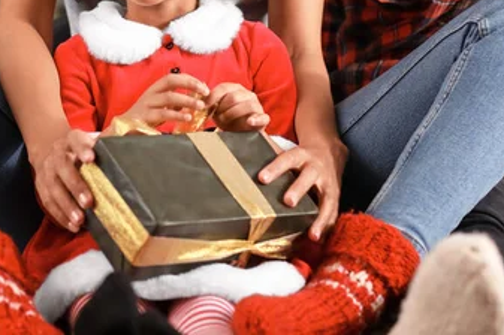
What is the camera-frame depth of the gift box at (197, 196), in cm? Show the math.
Edge pixels: (86, 226), (313, 201)
Physical span across the view ≈ 21.9 cm
Span in the image = sqrt((313 - 86)^2 + (226 - 201)^2) = 228 px
Focal length ≈ 2170 px
Depth = focal length * physical span / span in the image = 2170 * 21.9 / 228 = 208.4 cm
